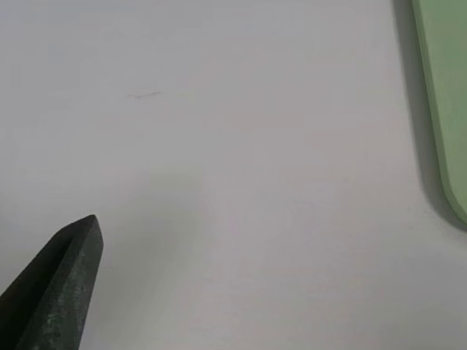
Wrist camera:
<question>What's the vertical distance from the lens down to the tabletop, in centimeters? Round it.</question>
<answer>26</answer>
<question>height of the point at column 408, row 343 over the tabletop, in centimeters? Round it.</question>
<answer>0</answer>
